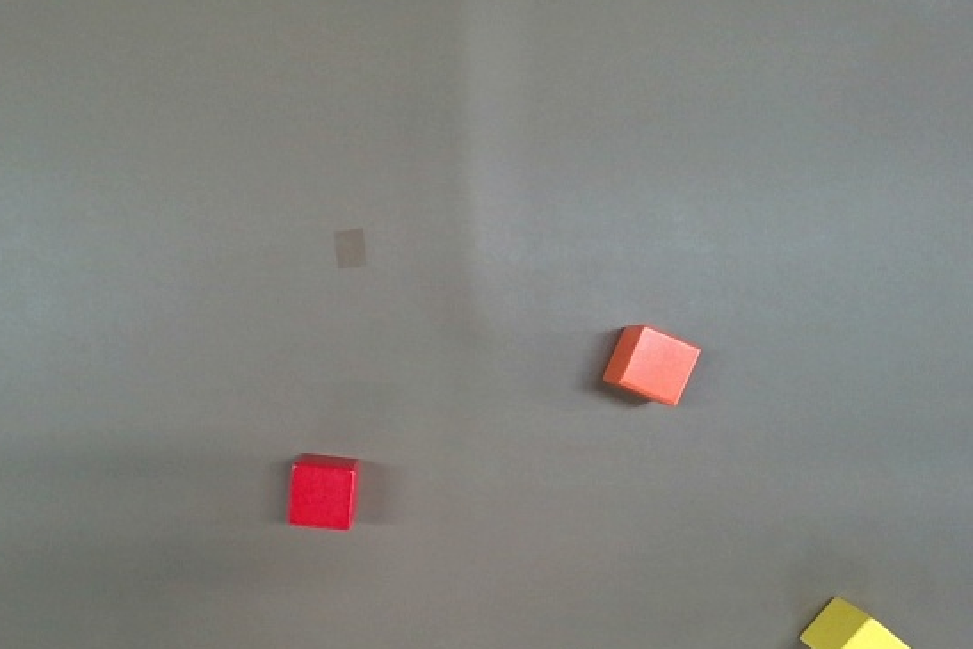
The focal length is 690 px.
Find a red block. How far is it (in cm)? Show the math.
Location: (322, 484)
Edges: (320, 527), (326, 456)
Span in the image = √((326 − 320)² + (527 − 456)²) = 71 px
True span ≈ 5.6 cm
Distance = focal length × true span ÷ span in the image = 690 × 5.6 ÷ 71 = 54.4 cm
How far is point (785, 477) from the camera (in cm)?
58.5
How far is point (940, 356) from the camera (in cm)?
57.5
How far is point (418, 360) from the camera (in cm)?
57.1
